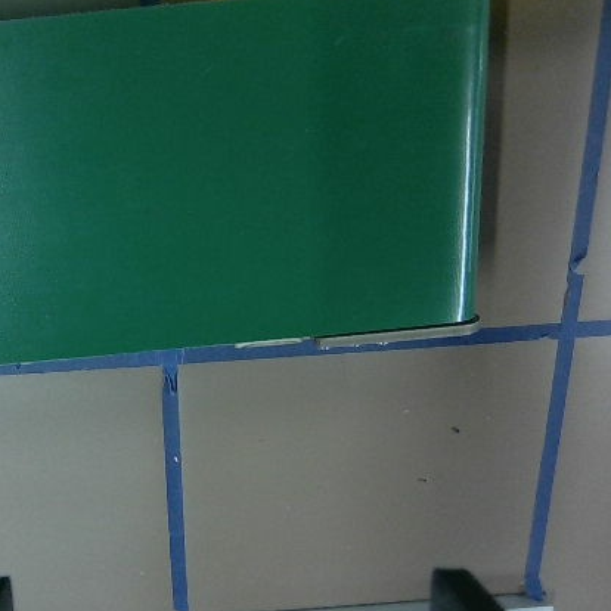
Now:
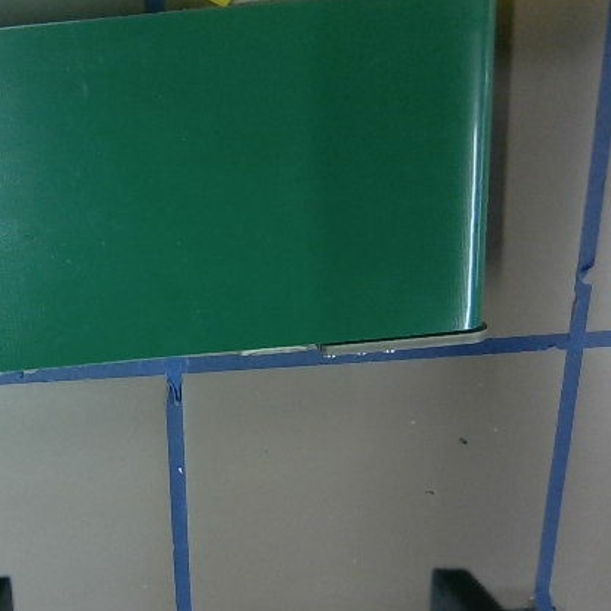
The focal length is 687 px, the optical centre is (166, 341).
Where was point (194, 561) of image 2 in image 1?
[190, 548]
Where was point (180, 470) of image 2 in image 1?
[176, 459]
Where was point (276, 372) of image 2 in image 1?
[271, 363]
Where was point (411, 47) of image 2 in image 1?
[405, 41]
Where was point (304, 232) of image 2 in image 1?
[299, 226]
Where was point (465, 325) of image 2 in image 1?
[458, 317]
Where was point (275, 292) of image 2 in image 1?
[269, 286]
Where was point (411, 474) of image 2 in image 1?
[404, 462]
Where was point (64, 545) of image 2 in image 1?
[61, 533]
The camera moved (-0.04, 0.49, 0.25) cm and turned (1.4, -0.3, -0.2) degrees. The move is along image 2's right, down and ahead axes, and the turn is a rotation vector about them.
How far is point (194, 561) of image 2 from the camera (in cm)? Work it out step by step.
Match in image 1: (190, 548)
Lens distortion: small
Without the rotation = (190, 548) rotated by (-1.4, 0.3, 0.2) degrees = (193, 567)
Parallax in y = 567 - 561 = 6 px, too small to triangulate
Estimated depth ≈ 44.6 cm
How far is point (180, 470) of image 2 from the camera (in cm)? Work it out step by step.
Match in image 1: (176, 459)
Lens distortion: small
Without the rotation = (176, 459) rotated by (-1.4, 0.3, 0.2) degrees = (179, 476)
Parallax in y = 476 - 470 = 6 px, too small to triangulate
Estimated depth ≈ 42.5 cm
